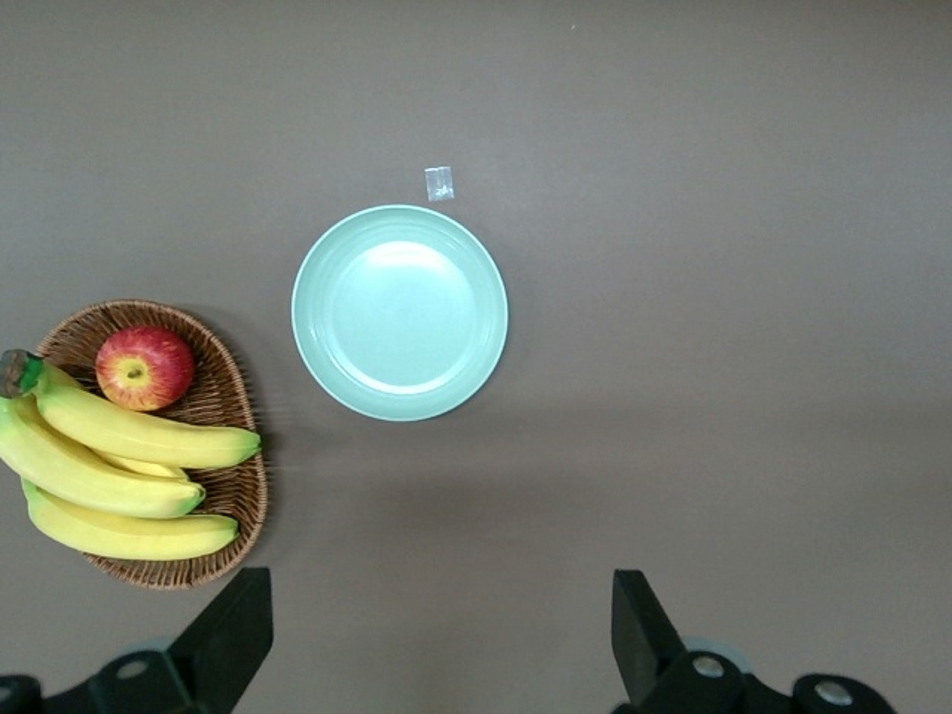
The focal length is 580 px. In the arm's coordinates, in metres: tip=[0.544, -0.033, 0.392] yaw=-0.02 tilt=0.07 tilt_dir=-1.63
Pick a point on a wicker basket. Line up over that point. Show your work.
Wicker basket: pixel (231, 394)
Going straight down, the gripper lands at: (471, 365)
Offset right in the image ≈ -0.225 m
Offset up in the image ≈ -0.022 m
Image right, in the arm's axes = (cos(yaw), sin(yaw)) = (cos(-0.02), sin(-0.02)) = (1.000, -0.020)
Image up, in the arm's axes = (-sin(yaw), cos(yaw)) = (0.020, 1.000)
Move = offset right × image right + offset up × image up = -0.225 × (1.000, -0.020) + (-0.022) × (0.020, 1.000) = (-0.225, -0.017) m
Target = tip + move = (0.544, -0.033) + (-0.225, -0.017) = (0.319, -0.050) m
Distance to move = √((-0.225)² + (-0.017)²) = 0.226 m
Already lined up (within 0.02 m)? 0.226 ≥ 0.02, so no
